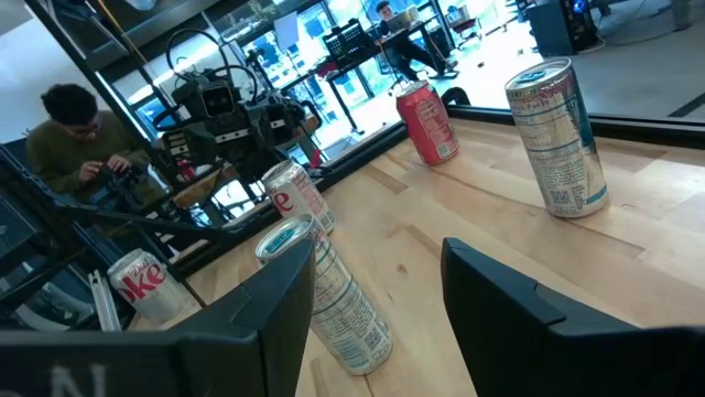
Query: If paper is unrolled rightward across the image from beyond both, which of the Diet Coke can @ 292,192 or the slim can @ 544,97 vanishes under it second?
Result: The slim can
Query: To touch the slim can @ 544,97 and then the Diet Coke can @ 292,192, should the gripper travel to the right or left?
Result: Left
Query: If a robot cleared objects in order of distance from the camera, nearest first, would the slim can @ 544,97 be cleared before the Diet Coke can @ 292,192?
Result: Yes
Query: If the photo were flipped upside down, which of the Diet Coke can @ 292,192 or the slim can @ 544,97 would end up nearer the bottom edge?
Result: The slim can
